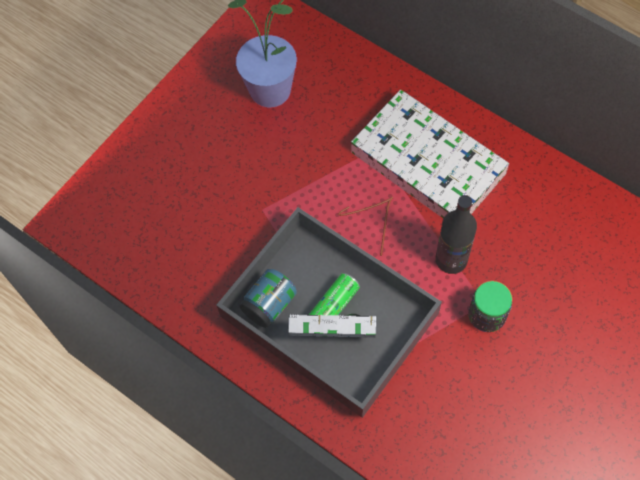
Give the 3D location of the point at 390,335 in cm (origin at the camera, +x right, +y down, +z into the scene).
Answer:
(15.9, 21.6, 224.4)

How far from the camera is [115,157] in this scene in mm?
2460

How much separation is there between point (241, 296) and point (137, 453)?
838 millimetres

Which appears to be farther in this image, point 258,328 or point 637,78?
point 258,328

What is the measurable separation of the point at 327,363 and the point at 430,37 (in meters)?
0.833

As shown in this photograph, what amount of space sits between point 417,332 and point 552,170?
56.4cm

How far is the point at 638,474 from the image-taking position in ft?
6.906

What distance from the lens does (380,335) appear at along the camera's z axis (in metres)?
2.245

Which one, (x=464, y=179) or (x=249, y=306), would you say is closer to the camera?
(x=249, y=306)

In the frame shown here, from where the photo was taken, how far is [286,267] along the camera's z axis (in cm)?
232.1

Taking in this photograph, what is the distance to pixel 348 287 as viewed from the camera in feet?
7.354

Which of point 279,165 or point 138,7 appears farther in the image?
point 138,7

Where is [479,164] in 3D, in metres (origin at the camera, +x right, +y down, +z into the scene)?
(0.379, -0.179, 2.361)

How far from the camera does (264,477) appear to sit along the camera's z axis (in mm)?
2347

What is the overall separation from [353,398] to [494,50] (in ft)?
2.831

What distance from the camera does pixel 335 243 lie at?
2310 mm

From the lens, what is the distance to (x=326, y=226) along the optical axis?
7.487ft
